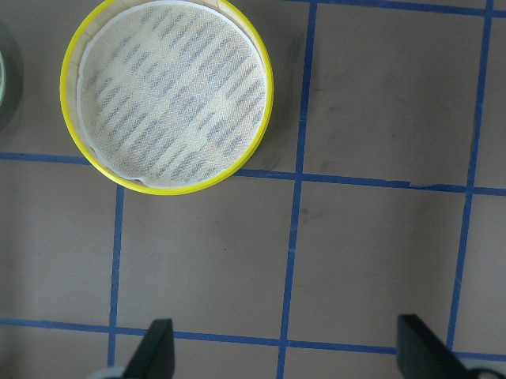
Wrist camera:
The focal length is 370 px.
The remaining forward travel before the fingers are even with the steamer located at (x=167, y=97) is 10 inches.
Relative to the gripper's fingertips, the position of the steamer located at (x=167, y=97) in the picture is higher.
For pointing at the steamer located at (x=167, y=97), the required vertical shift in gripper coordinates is up.
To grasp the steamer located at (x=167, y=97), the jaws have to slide left.
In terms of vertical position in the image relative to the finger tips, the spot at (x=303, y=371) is further down.
